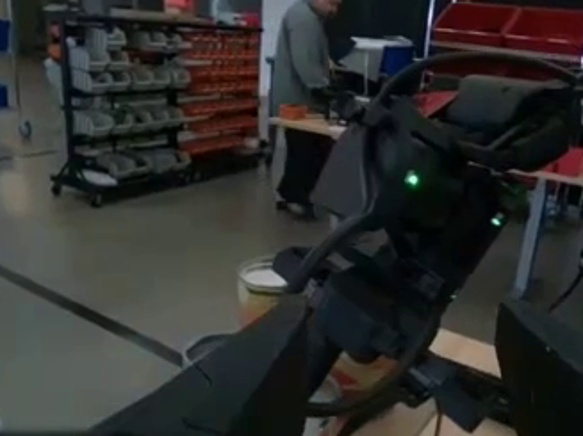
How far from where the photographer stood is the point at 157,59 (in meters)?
4.862

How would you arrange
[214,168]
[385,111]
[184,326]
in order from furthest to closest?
[214,168]
[184,326]
[385,111]

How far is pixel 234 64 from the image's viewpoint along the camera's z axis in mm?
5414

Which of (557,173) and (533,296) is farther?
(533,296)

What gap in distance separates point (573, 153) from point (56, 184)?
3632 millimetres

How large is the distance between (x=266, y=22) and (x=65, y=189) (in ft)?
8.306

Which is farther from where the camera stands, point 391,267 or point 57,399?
point 57,399

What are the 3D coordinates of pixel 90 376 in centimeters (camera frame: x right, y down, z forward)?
(-76.2, 60.9, 230.1)

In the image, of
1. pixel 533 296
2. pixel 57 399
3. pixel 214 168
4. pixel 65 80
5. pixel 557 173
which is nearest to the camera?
pixel 57 399

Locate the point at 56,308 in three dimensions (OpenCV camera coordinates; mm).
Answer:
(-1079, 424, 2814)

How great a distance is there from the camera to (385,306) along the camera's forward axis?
0.346m

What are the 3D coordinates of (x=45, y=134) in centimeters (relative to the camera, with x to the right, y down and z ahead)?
(-232.8, -80.0, 585.3)

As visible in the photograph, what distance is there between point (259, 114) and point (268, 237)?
2.177 metres

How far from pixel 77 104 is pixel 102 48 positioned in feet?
1.459

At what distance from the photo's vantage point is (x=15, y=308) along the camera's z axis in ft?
9.173

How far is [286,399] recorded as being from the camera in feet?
0.272

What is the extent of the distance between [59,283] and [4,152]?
9.737 feet

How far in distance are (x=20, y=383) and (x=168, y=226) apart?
72.36 inches

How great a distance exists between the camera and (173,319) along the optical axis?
2777 mm

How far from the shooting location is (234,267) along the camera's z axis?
3.395 meters

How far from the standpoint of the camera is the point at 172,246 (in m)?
3.636

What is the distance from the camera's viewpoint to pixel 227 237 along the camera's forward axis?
3.862 metres

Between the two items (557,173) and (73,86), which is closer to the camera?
(557,173)
